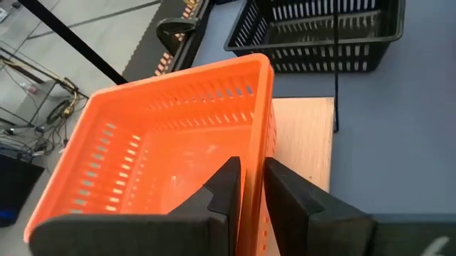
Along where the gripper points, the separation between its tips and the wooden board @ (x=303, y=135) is 6.4 cm.
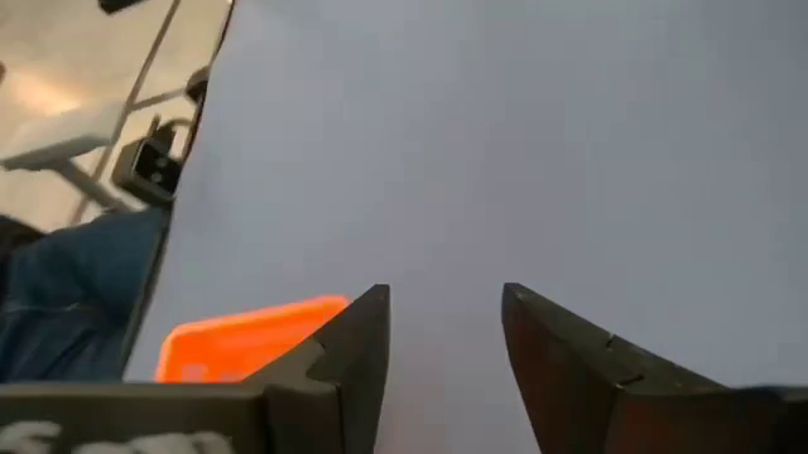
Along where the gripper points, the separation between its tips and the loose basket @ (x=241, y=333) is 11.4 cm.
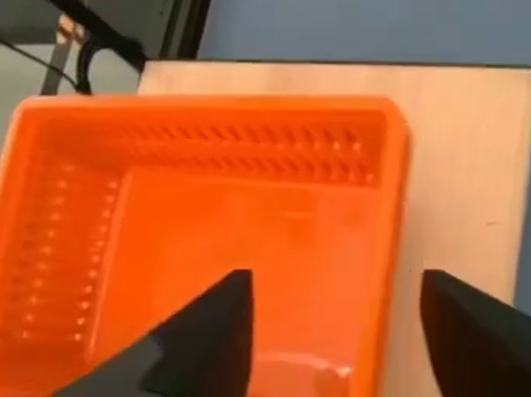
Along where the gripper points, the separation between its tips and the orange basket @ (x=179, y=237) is 12.3 cm.
